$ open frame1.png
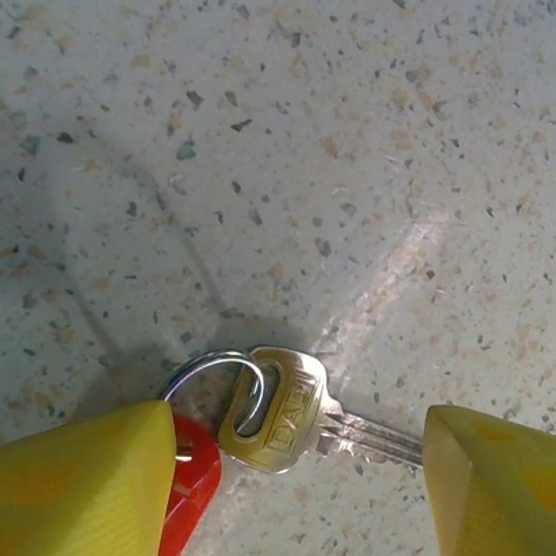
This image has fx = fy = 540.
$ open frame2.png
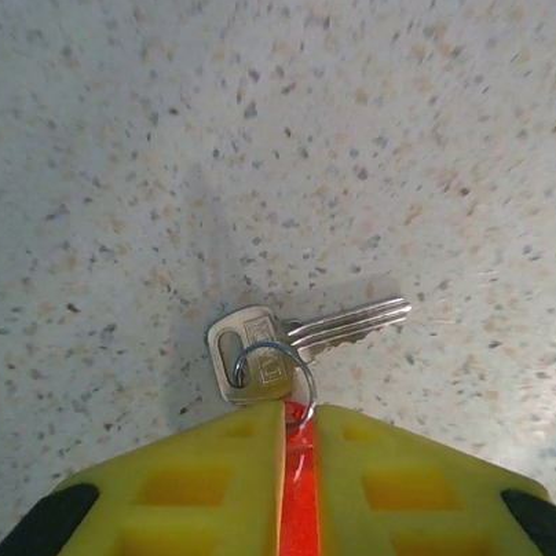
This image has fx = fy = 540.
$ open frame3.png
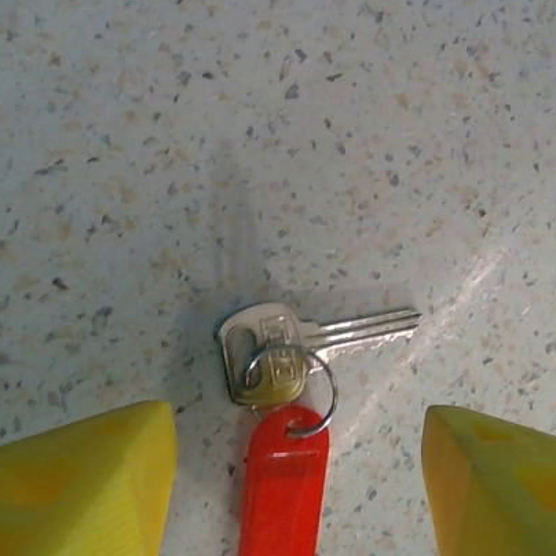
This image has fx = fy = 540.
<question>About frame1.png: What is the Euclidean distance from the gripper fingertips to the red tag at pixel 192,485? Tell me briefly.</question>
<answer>It measures 2.5cm.</answer>
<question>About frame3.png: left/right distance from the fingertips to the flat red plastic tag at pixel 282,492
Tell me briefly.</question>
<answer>My estimate is 0.3cm to the left.</answer>
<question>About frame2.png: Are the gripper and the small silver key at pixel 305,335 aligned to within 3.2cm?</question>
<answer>Yep.</answer>
